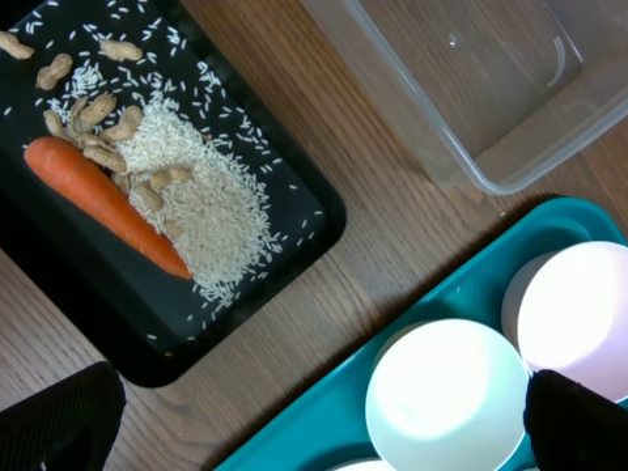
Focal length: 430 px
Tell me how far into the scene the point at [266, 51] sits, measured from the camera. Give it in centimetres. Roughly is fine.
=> About 32 centimetres from the camera.
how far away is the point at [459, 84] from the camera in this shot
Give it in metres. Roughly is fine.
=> Looks like 0.33 metres.
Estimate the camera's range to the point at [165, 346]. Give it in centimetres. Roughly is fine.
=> It's 32 centimetres away.
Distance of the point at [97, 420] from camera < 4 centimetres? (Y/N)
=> N
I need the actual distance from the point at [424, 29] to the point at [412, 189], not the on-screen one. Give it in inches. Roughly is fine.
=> About 5 inches.
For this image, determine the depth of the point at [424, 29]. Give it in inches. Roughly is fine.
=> The point at [424, 29] sits about 13 inches away.
